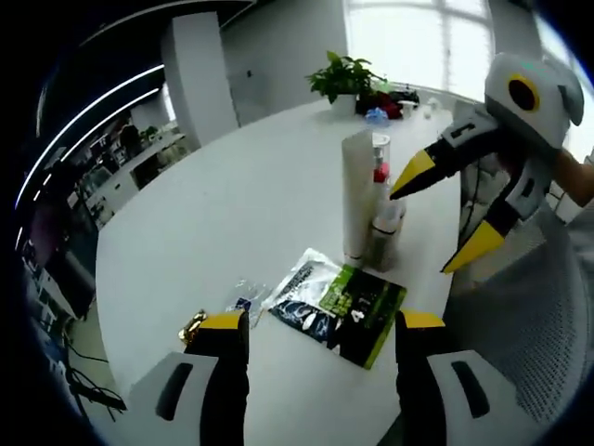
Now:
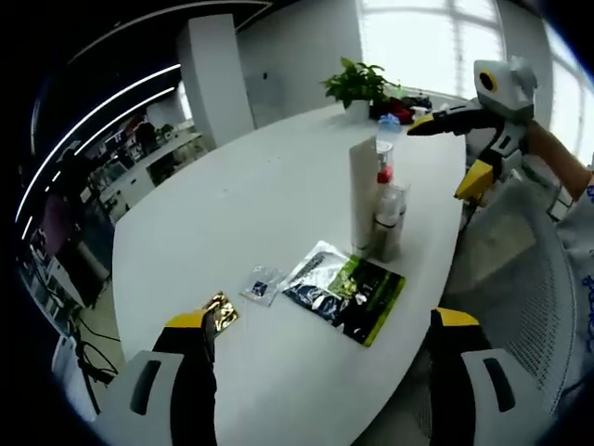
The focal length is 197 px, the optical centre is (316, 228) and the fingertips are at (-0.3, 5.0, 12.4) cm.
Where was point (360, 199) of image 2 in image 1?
[354, 201]
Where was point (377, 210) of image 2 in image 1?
[374, 214]
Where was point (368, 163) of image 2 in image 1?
[363, 160]
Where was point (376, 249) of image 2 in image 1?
[372, 258]
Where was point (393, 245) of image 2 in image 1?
[391, 253]
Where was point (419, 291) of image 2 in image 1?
[420, 302]
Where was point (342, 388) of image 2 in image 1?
[341, 414]
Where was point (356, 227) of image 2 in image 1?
[350, 233]
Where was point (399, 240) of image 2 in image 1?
[398, 246]
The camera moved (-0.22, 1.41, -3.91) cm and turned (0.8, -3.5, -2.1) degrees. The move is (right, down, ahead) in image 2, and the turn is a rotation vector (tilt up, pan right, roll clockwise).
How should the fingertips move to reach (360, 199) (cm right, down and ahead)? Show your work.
In image 1: (354, 201)
Lens distortion: small
Without the rotation = (354, 201) rotated by (-0.8, 3.5, 2.1) degrees = (367, 205)
Shift in x = 367 - 360 = 7 px, too small to triangulate
Estimated depth: about 22.4 cm
Right of the camera = (x - centre x) * depth / focal length = (360 - 316) * 22.4 / 197 = 5.0 cm
Down from the camera = (y - centre y) * depth / focal length = (199 - 228) * 22.4 / 197 = -3.3 cm
Offset = (right, down, depth) - fingertips = (5.0, -3.3, 22.4) - (-0.3, 5.0, 12.4) = (5.3, -8.3, 10.0) cm
Between the fingers? no
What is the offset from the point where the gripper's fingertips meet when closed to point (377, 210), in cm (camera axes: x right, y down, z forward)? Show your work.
In image 1: (374, 214)
Lens distortion: too large to triangulate
Estimated depth: about 24.0 cm
Right of the camera: about 7.7 cm
Down from the camera: about -2.3 cm
Offset = (right, down, depth) - fingertips = (7.7, -2.3, 24.0) - (-0.3, 5.0, 12.4) = (8.0, -7.3, 11.6) cm
Between the fingers? no
